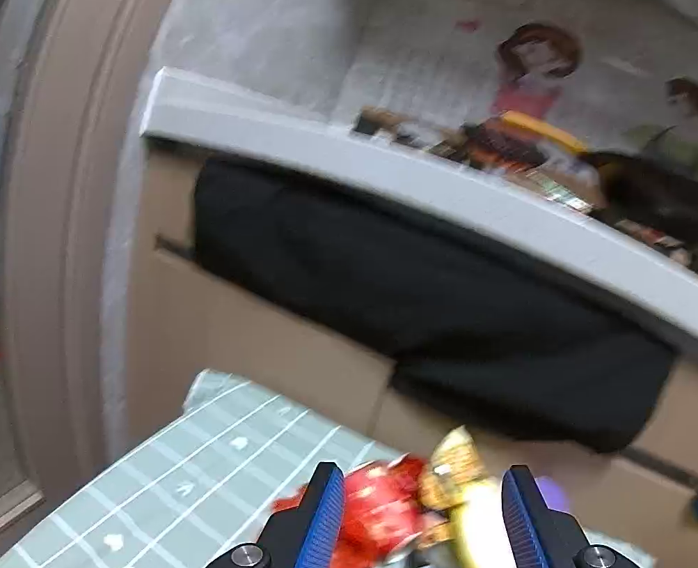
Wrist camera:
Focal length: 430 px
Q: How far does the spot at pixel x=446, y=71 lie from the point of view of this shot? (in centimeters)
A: About 97.8 cm
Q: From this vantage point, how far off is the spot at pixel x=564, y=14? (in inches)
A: About 32.6 in
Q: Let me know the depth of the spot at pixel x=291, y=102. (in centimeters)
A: About 93.6 cm
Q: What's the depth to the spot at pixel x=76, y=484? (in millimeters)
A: About 683 mm
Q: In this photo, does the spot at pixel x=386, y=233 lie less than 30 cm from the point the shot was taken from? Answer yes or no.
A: No
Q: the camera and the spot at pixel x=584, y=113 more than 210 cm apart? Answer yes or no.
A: No
